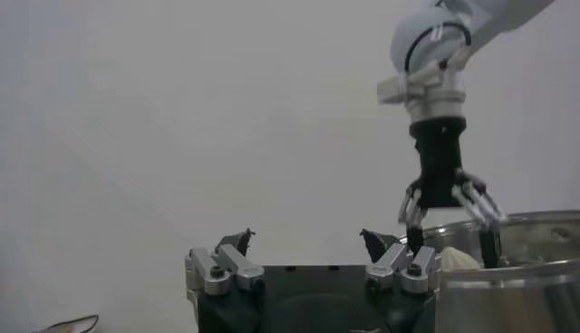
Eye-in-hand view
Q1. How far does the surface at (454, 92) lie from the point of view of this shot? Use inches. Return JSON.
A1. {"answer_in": 13.4}

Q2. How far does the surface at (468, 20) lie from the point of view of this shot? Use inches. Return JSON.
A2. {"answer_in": 12.7}

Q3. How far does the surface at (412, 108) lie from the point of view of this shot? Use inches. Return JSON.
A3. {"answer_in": 14.4}

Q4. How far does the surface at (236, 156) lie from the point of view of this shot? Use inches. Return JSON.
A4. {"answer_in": 26.7}

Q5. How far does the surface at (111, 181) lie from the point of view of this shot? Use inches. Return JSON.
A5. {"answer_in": 25.9}

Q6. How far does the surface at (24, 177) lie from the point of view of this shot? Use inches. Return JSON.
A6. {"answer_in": 25.6}

